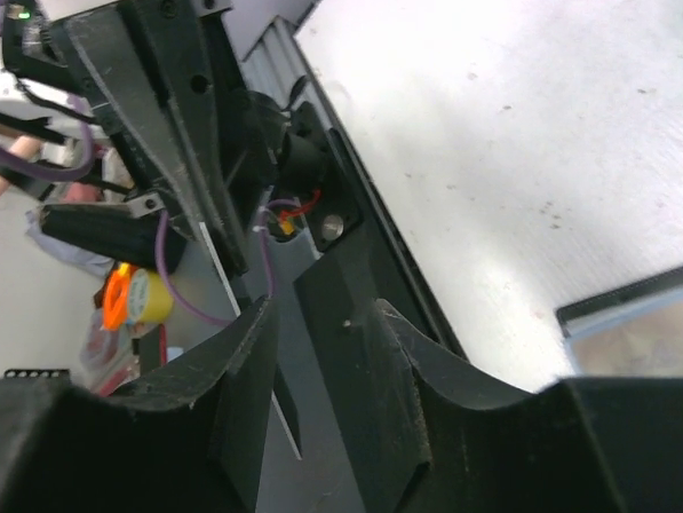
Find the distance between the spot at pixel (570, 495) and the camera.
Options: 1.4 cm | 5.8 cm | 3.6 cm | 2.2 cm
3.6 cm
Which has the larger depth value, the spot at pixel (388, 419) or the spot at pixel (291, 126)?
Options: the spot at pixel (291, 126) | the spot at pixel (388, 419)
the spot at pixel (291, 126)
Identify whichever of the spot at pixel (585, 221) and the spot at pixel (400, 239) lies farther from the camera.
Options: the spot at pixel (585, 221) | the spot at pixel (400, 239)
the spot at pixel (400, 239)
What distance separates the spot at pixel (143, 346) from the camera?
Options: 19.4 cm | 70.0 cm | 36.8 cm | 10.2 cm
70.0 cm
How far back from the lens is the spot at pixel (533, 344)?
Options: 33.6 cm | 17.4 cm | 64.9 cm | 9.0 cm
33.6 cm
Q: distance between the spot at pixel (400, 239) and the spot at pixel (585, 221)?
Options: 8.6 cm | 16.5 cm
16.5 cm
dist the spot at pixel (570, 495) to the spot at pixel (533, 344)?
Options: 3.2 cm | 15.1 cm | 32.8 cm | 6.9 cm
32.8 cm
distance the spot at pixel (291, 126) and the spot at pixel (143, 346)
Options: 41.4 cm | 25.3 cm
41.4 cm
